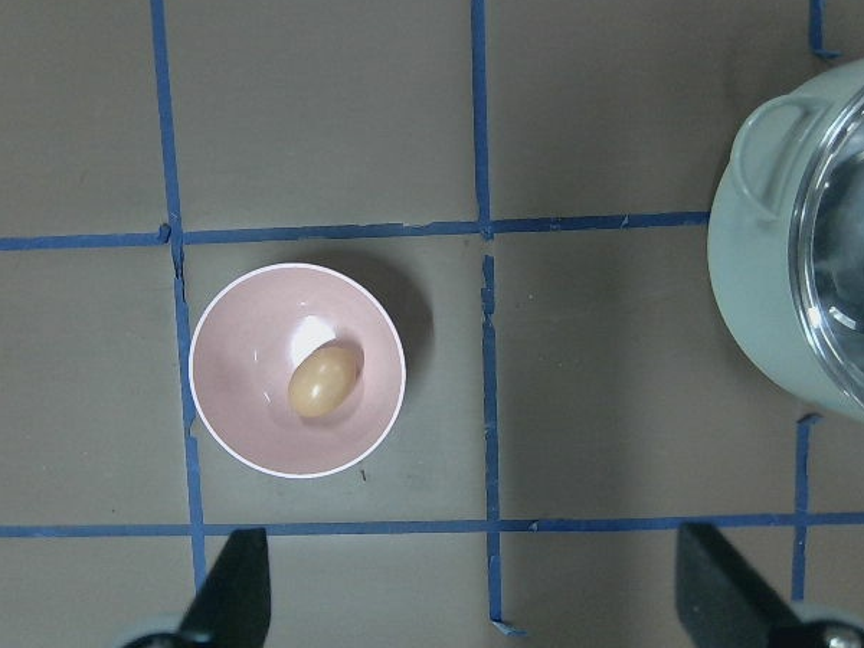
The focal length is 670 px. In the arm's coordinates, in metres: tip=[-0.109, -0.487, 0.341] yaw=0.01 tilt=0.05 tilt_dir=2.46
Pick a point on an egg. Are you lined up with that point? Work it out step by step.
Egg: pixel (323, 380)
Spot straight below the gripper: (452, 340)
Offset right in the image ≈ -0.095 m
Offset up in the image ≈ -0.024 m
Image right, in the arm's axes = (cos(yaw), sin(yaw)) = (cos(0.01), sin(0.01)) = (1.000, 0.010)
Image up, in the arm's axes = (-sin(yaw), cos(yaw)) = (-0.010, 1.000)
Move = offset right · image right + offset up · image up = -0.095 · (1.000, 0.010) + (-0.024) · (-0.010, 1.000) = (-0.095, -0.025) m
New position = tip + move = (-0.109, -0.487) + (-0.095, -0.025) = (-0.204, -0.512) m
Distance to move = √((-0.095)² + (-0.025)²) = 0.098 m
Lined up (within 0.02 m)? 0.098 ≥ 0.02, so no
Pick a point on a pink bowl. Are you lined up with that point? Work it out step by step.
Pink bowl: pixel (282, 310)
Spot straight below the gripper: (452, 340)
Offset right in the image ≈ -0.127 m
Offset up in the image ≈ 0.027 m
Image right, in the arm's axes = (cos(yaw), sin(yaw)) = (cos(0.01), sin(0.01)) = (1.000, 0.010)
Image up, in the arm's axes = (-sin(yaw), cos(yaw)) = (-0.010, 1.000)
Move = offset right · image right + offset up · image up = -0.127 · (1.000, 0.010) + 0.027 · (-0.010, 1.000) = (-0.127, 0.026) m
New position = tip + move = (-0.109, -0.487) + (-0.127, 0.026) = (-0.236, -0.461) m
Distance to move = √((-0.127)² + 0.026²) = 0.130 m
Lined up (within 0.02 m)? 0.130 ≥ 0.02, so no
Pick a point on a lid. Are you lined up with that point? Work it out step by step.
Lid: pixel (848, 190)
Spot straight below the gripper: (452, 340)
Offset right in the image ≈ 0.265 m
Offset up in the image ≈ 0.103 m
Image right, in the arm's axes = (cos(yaw), sin(yaw)) = (cos(0.01), sin(0.01)) = (1.000, 0.010)
Image up, in the arm's axes = (-sin(yaw), cos(yaw)) = (-0.010, 1.000)
Move = offset right · image right + offset up · image up = 0.265 · (1.000, 0.010) + 0.103 · (-0.010, 1.000) = (0.264, 0.106) m
New position = tip + move = (-0.109, -0.487) + (0.264, 0.106) = (0.155, -0.381) m
Distance to move = √(0.264² + 0.106²) = 0.284 m
Lined up (within 0.02 m)? 0.284 ≥ 0.02, so no
